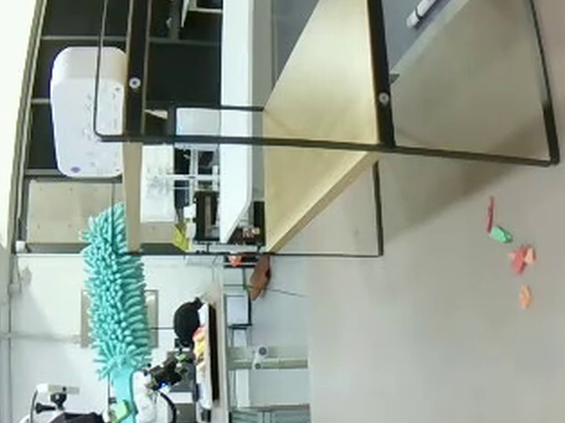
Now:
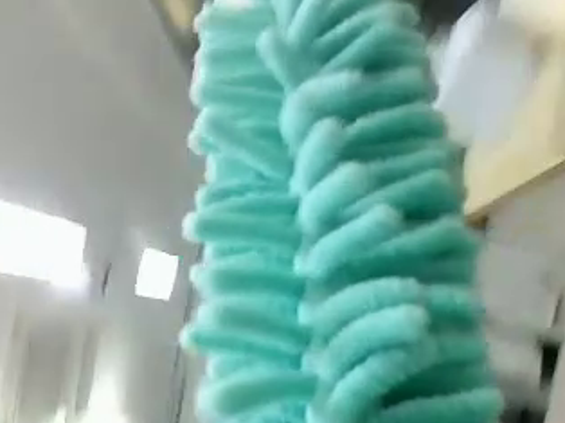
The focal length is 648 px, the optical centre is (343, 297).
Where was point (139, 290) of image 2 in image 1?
out of view
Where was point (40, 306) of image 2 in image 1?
out of view
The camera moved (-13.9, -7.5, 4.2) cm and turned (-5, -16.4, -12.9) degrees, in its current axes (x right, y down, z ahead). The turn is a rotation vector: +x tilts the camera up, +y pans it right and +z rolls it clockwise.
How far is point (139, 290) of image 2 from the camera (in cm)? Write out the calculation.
Match in image 1: out of view, so can't triangulate
Estimated depth ≈ 408.8 cm
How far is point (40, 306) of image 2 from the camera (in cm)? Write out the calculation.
Match in image 1: out of view, so can't triangulate
Estimated depth ≈ 283.4 cm
